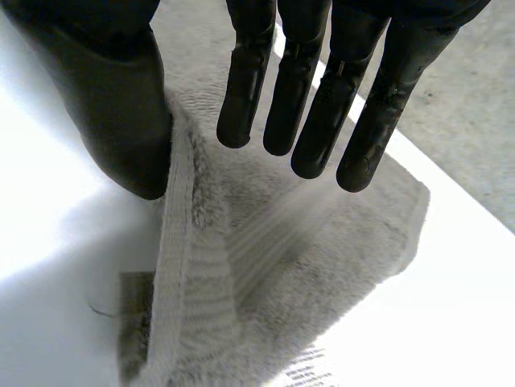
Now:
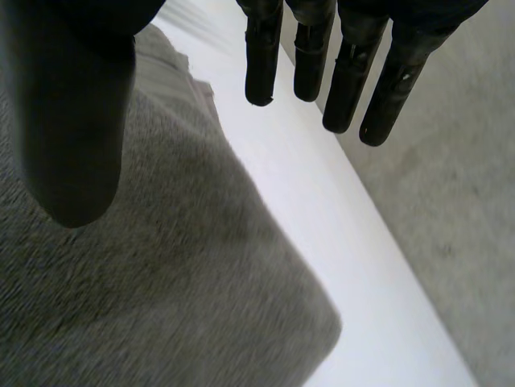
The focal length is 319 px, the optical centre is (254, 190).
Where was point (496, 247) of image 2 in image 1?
[476, 70]
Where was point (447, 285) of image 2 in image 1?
[438, 130]
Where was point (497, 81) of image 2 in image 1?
out of view
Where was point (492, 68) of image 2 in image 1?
out of view
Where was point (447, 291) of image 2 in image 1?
[439, 137]
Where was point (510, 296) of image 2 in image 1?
[502, 114]
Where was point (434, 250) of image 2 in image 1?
[415, 101]
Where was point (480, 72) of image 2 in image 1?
out of view
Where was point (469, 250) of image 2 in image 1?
[450, 85]
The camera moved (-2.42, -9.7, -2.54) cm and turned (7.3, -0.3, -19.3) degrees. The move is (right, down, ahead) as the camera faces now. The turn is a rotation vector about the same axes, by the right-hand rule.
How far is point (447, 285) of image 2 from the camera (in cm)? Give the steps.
In image 1: (438, 130)
Lens distortion: small
Without the rotation = (438, 130) rotated by (-7.3, 0.3, 19.3) degrees = (442, 234)
Shift in y = 234 - 285 = -51 px
Pixels from centre = 234 - 190 = 44 px
Depth = (focal length * move down - pixels from centre * move ahead) / shift = (319 * (-9.7) - 44 * (-2.54)) / (-51) = (-3094.3 - (-111.76)) / (-51) = -2982.54 / (-51) = 58.5 cm
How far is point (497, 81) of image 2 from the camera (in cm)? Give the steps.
In image 1: out of view, so can't triangulate
Depth ~ 54.5 cm
